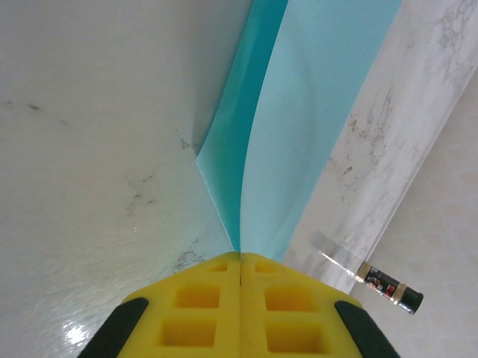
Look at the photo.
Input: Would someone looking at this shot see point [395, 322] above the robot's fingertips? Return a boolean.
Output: false
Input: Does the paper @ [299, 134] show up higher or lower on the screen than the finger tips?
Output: higher
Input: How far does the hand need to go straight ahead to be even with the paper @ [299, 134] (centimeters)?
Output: 5.4
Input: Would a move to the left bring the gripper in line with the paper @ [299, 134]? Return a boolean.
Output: false
